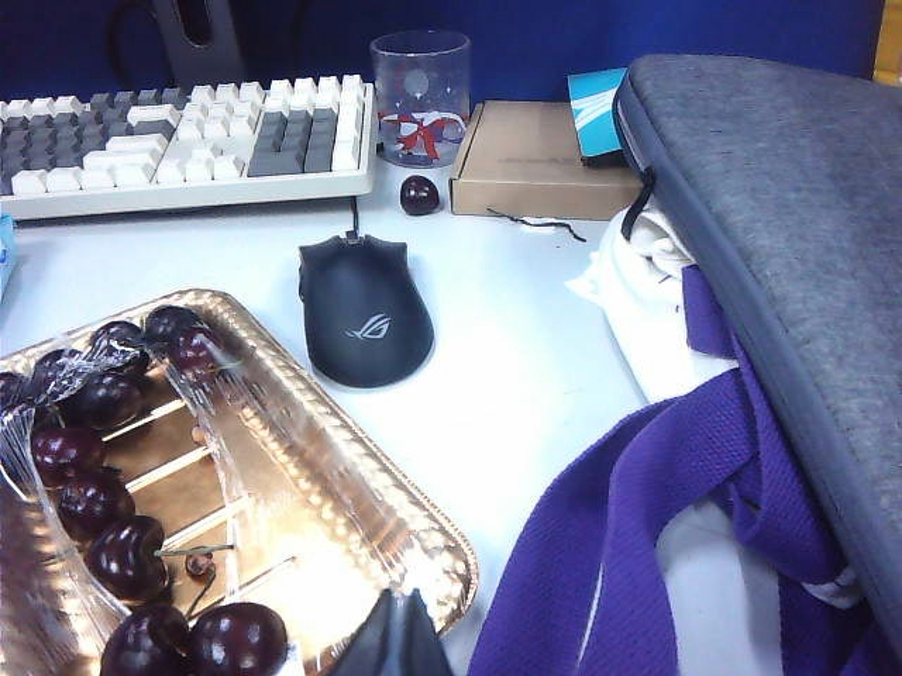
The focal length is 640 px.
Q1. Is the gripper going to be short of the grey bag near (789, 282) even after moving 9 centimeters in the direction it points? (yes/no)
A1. yes

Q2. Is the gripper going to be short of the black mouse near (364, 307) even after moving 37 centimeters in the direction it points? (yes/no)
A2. no

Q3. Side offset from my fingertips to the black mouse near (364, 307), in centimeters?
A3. Roughly 4.2 centimeters to the left.

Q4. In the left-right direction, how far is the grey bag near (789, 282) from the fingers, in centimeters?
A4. 12.1 centimeters to the right to line up with the grey bag near (789, 282).

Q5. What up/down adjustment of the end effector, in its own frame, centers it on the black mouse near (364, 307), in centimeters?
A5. The up/down move of the end effector in its own frame that lines it up with the black mouse near (364, 307) is 7.2 centimeters down.

